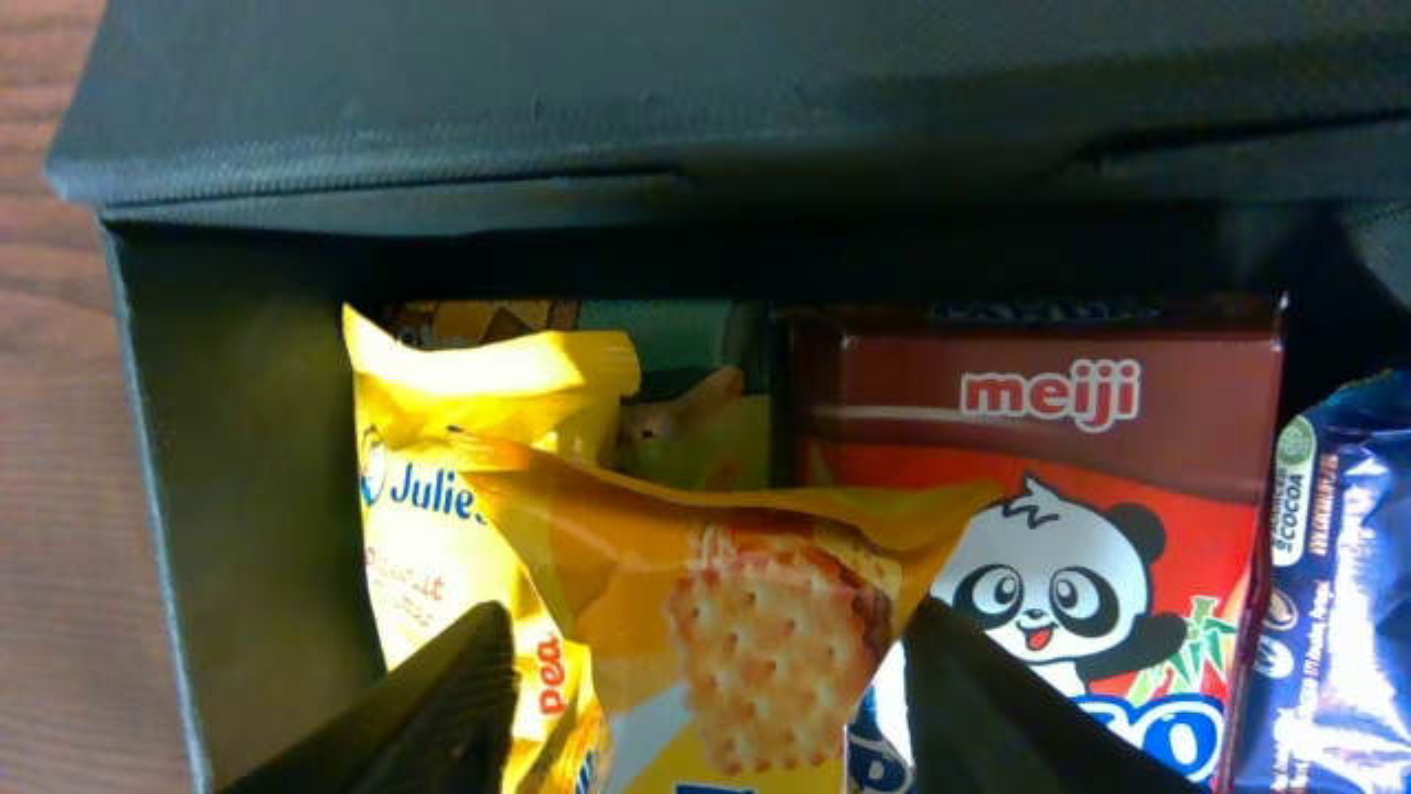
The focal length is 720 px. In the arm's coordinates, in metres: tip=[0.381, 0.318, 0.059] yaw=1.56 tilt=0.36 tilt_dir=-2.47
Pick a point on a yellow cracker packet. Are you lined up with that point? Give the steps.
Yellow cracker packet: pixel (737, 596)
Going straight down, the gripper lands at: (697, 656)
Offset right in the image: about 0.007 m
Offset up in the image: about 0.014 m
Image right, in the arm's axes = (cos(yaw), sin(yaw)) = (cos(1.56), sin(1.56)) = (0.011, 1.000)
Image up, in the arm's axes = (-sin(yaw), cos(yaw)) = (-1.000, 0.011)
Move = offset right * image right + offset up * image up = 0.007 * (0.011, 1.000) + 0.014 * (-1.000, 0.011) = (-0.014, 0.007) m
New position = tip + move = (0.381, 0.318) + (-0.014, 0.007) = (0.367, 0.325) m
Length of the move = sqrt((-0.014)^2 + 0.007^2) = 0.016 m
Lined up (within 0.02 m)? 0.016 < 0.02, so yes
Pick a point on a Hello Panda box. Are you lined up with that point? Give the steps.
Hello Panda box: pixel (1094, 400)
Going straight down, the gripper lands at: (697, 656)
Offset right in the image: about 0.051 m
Offset up in the image: about 0.034 m
Image right, in the arm's axes = (cos(yaw), sin(yaw)) = (cos(1.56), sin(1.56)) = (0.011, 1.000)
Image up, in the arm's axes = (-sin(yaw), cos(yaw)) = (-1.000, 0.011)
Move = offset right * image right + offset up * image up = 0.051 * (0.011, 1.000) + 0.034 * (-1.000, 0.011) = (-0.033, 0.051) m
New position = tip + move = (0.381, 0.318) + (-0.033, 0.051) = (0.348, 0.369) m
Length of the move = sqrt((-0.033)^2 + 0.051^2) = 0.061 m
Lined up (within 0.02 m)? 0.061 >= 0.02, so no
